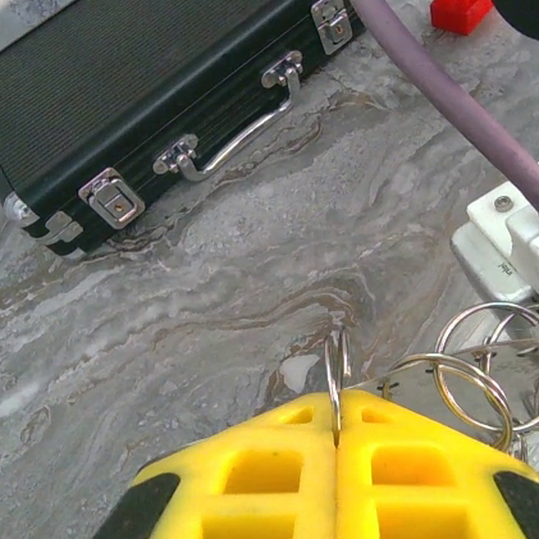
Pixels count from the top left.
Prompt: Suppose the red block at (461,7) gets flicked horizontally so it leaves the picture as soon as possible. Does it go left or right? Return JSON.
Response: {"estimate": "right"}

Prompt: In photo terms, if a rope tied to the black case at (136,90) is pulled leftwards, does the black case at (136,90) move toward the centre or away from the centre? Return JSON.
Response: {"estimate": "away from the centre"}

